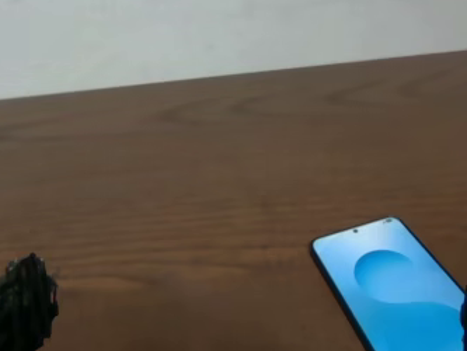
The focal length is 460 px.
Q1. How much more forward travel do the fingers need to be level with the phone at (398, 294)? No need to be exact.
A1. 14 cm more.

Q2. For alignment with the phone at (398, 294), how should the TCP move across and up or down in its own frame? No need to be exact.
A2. You'd move 9 cm to the right and 15 cm down.

